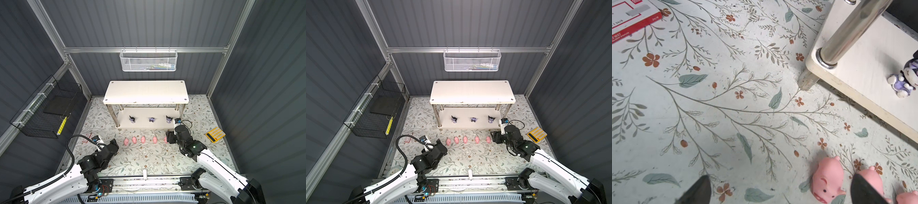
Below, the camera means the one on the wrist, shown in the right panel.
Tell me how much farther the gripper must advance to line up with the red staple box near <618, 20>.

15.4 cm

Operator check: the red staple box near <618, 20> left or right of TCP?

Left

